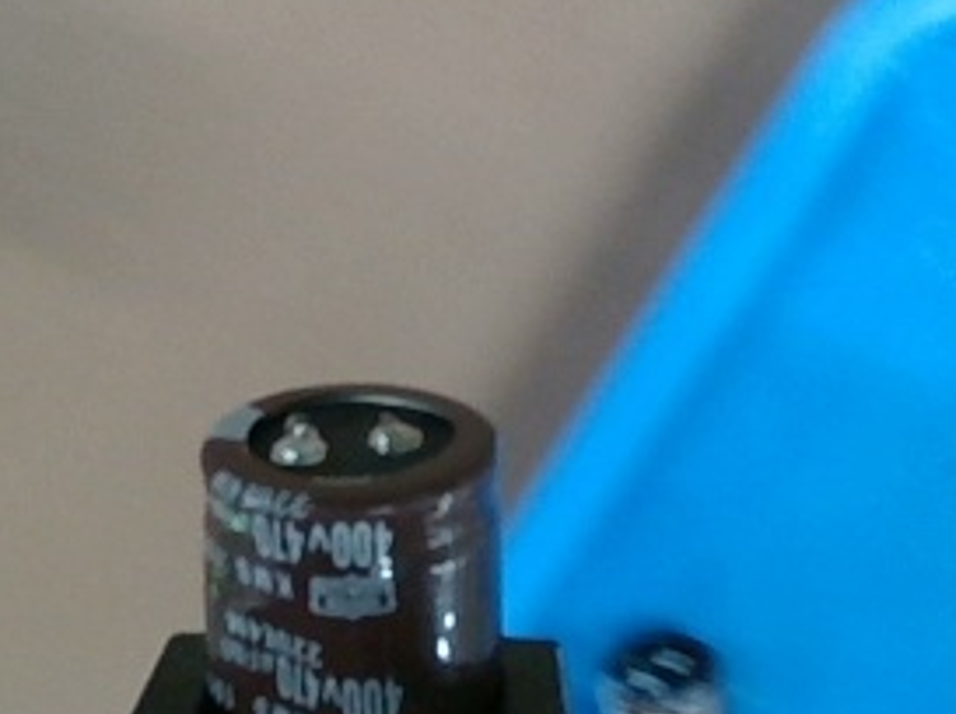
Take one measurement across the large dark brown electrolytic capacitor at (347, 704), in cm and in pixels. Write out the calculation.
Physical span ≈ 2.9 cm
Edge pixels: (215, 707), (495, 702)
Apparent span = √((495 - 215)² + (707 - 702)²) = 280 px
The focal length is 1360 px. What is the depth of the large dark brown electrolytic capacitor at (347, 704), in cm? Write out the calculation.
Distance = focal length × physical span / apparent span = 1360 × 2.9 / 280 = 14.1 cm
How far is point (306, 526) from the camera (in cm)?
12.9
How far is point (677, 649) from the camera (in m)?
0.339
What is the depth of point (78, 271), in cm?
33.5
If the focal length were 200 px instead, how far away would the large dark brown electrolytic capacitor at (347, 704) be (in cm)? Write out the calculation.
Distance = focal length × physical span / apparent span = 200 × 2.9 / 280 = 2.1 cm
